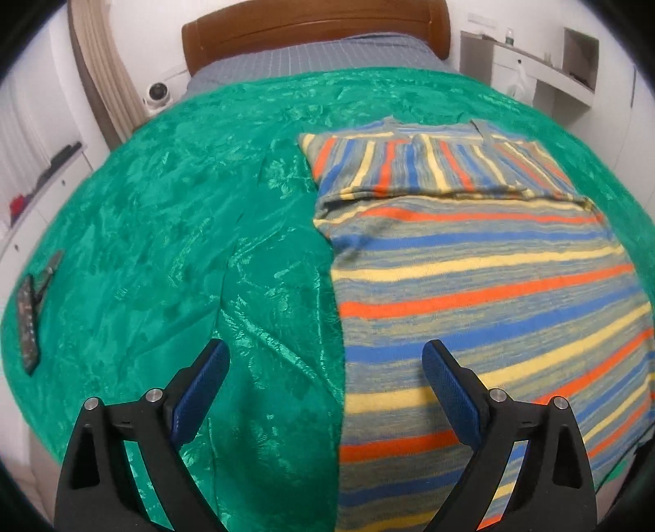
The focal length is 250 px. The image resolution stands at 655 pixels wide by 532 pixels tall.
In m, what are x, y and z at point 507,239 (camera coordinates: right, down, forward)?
(0.148, -0.026, 0.165)

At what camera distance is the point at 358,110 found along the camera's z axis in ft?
1.24

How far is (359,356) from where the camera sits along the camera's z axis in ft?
0.43

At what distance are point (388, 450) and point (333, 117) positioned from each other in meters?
0.43

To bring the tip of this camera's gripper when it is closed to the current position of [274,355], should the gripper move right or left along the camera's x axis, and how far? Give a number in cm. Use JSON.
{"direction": "left", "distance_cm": 2.9}

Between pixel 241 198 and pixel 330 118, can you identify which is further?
pixel 330 118

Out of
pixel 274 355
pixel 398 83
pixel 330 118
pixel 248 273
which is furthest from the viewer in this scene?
pixel 398 83

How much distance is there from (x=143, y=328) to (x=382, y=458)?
0.617ft

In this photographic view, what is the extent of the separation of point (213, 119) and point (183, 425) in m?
0.62

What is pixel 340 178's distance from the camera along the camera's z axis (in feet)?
0.73

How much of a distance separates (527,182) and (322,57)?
123.5 cm

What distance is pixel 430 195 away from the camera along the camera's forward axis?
203 millimetres

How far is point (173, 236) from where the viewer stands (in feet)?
0.72

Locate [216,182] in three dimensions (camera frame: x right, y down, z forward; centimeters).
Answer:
(-12.8, -10.6, 26.9)

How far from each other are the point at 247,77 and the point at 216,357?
51.23 inches

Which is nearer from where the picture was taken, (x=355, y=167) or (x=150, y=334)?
(x=150, y=334)

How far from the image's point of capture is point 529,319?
12.4cm

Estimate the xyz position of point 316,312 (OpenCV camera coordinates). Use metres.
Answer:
(-0.005, 0.025, 0.154)

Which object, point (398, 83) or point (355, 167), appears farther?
point (398, 83)

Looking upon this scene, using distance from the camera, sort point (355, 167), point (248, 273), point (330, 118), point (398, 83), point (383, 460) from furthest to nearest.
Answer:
point (398, 83) → point (330, 118) → point (355, 167) → point (248, 273) → point (383, 460)

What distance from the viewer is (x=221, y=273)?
18.3 centimetres

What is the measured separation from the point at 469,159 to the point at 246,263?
0.27 m

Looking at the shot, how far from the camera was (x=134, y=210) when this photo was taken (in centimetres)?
26.7

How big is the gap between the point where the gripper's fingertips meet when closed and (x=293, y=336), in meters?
0.02

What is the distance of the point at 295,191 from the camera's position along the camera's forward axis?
0.23m

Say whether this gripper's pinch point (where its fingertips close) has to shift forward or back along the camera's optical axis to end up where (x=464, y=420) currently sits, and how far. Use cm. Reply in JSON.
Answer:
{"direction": "back", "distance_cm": 6.6}

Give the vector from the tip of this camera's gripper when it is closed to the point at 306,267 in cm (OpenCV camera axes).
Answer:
(-1.2, -3.8, 4.6)
